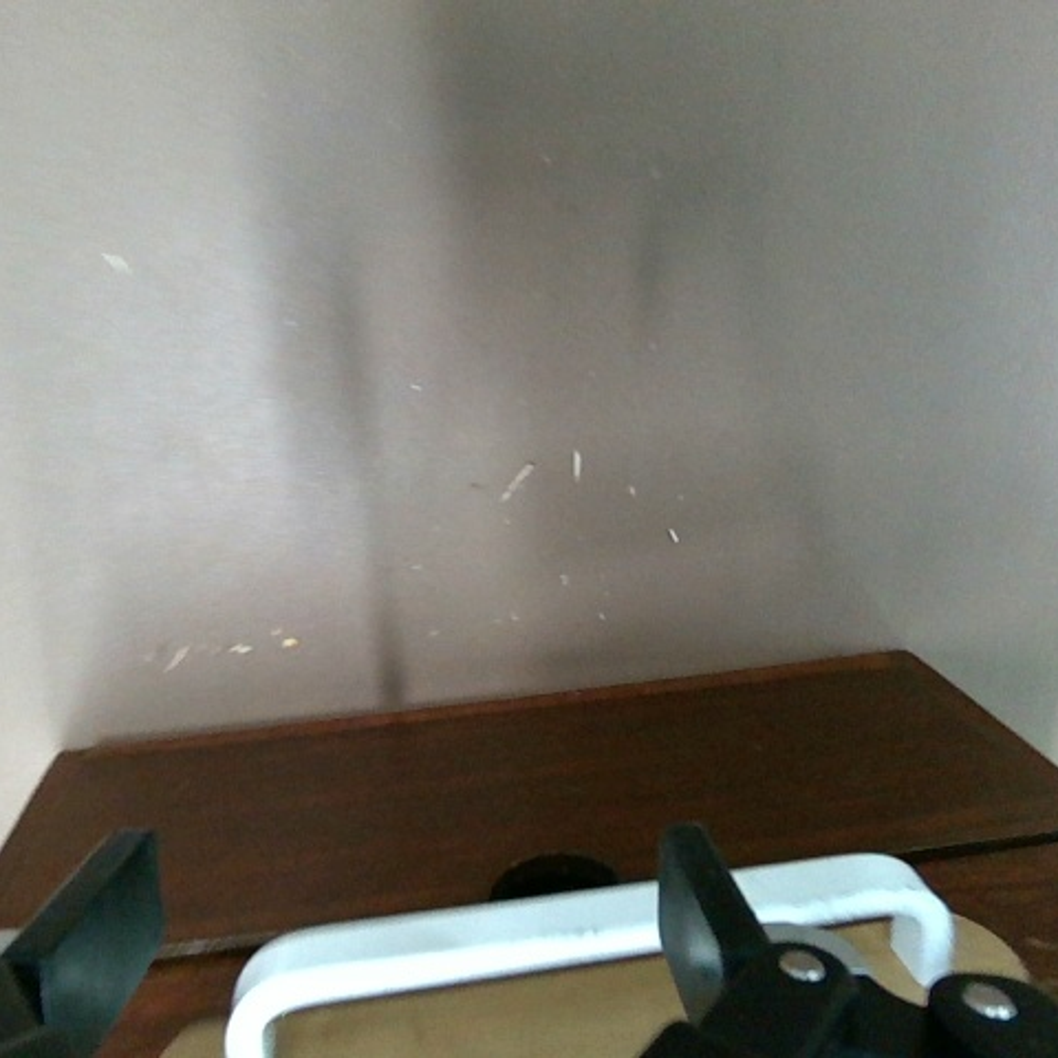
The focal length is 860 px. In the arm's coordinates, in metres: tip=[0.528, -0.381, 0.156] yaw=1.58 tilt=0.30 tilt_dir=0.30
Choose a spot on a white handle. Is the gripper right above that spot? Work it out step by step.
White handle: at (426, 948)
Spot straight below the gripper: (392, 550)
Offset right in the picture ≈ 0.003 m
Offset up in the picture ≈ -0.029 m
Picture right, in the arm's axes = (cos(yaw), sin(yaw)) = (cos(1.58), sin(1.58)) = (-0.009, 1.000)
Picture up, in the arm's axes = (-sin(yaw), cos(yaw)) = (-1.000, -0.009)
Move = offset right × picture right + offset up × picture up = 0.003 × (-0.009, 1.000) + (-0.029) × (-1.000, -0.009) = (0.029, 0.003) m
New position = tip + move = (0.528, -0.381) + (0.029, 0.003) = (0.557, -0.378) m
Length of the move = √(0.029² + 0.003²) = 0.029 m
Lined up (within 0.02 m)? 0.029 ≥ 0.02, so no
